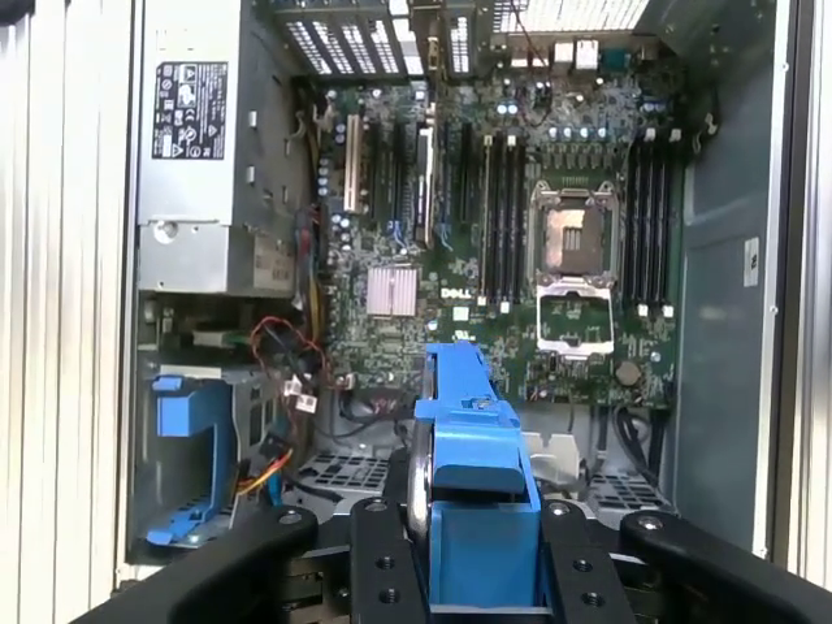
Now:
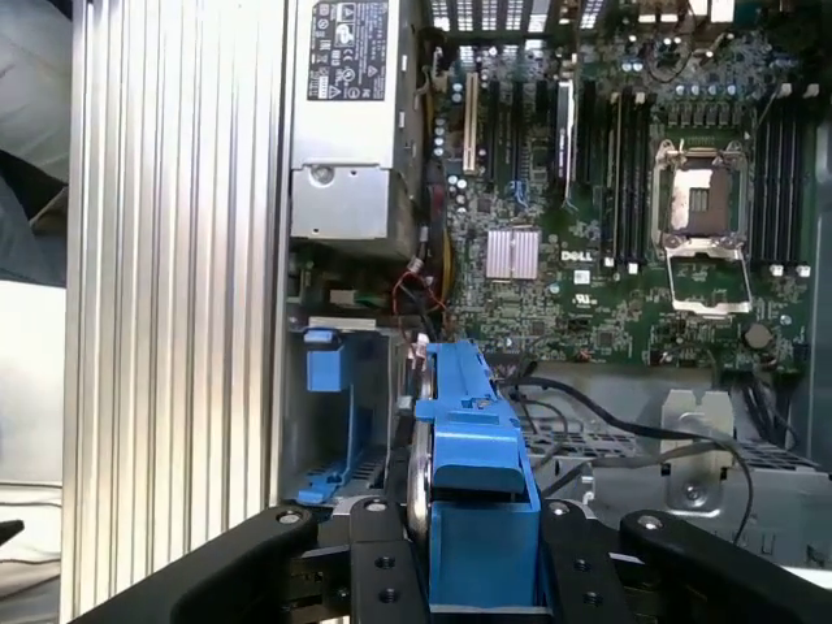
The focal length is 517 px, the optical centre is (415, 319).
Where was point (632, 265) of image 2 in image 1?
[504, 304]
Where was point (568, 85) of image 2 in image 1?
[428, 133]
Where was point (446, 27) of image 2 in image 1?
[327, 70]
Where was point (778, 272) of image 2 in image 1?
[643, 312]
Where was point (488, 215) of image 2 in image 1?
[371, 252]
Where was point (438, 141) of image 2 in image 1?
[322, 180]
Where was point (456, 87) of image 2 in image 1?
[340, 128]
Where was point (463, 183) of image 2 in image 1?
[346, 222]
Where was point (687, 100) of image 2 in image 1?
[561, 142]
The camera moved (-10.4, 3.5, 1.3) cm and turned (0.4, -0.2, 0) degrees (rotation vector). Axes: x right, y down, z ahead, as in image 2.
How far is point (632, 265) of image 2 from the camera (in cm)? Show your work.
In image 1: (504, 304)
Lens distortion: small
Corrected for the turn = (504, 304) rotated by (-0.4, 0.2, 0) degrees = (506, 308)
Disparity in x = 506 − 632 = -126 px
Pixels from centre = 506 − 415 = 91 px
Depth = (focal length × move right − pixels from centre × move ahead) ÷ disparity = (517 × (-10.4) − 91 × 1.3) ÷ (-126) = (-5376.8 − 118.3) ÷ (-126) = -5495.1 ÷ (-126) = 43.6 cm
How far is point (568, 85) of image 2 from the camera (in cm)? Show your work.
In image 1: (428, 133)
Lens distortion: small
Corrected for the turn = (428, 133) rotated by (-0.4, 0.2, 0) degrees = (430, 137)
Disparity in x = 430 − 568 = -138 px
Pixels from centre = 430 − 415 = 15 px
Depth = (focal length × move right − pixels from centre × move ahead) ÷ disparity = (517 × (-10.4) − 15 × 1.3) ÷ (-138) = (-5376.8 − 19.5) ÷ (-138) = -5396.3 ÷ (-138) = 39.1 cm
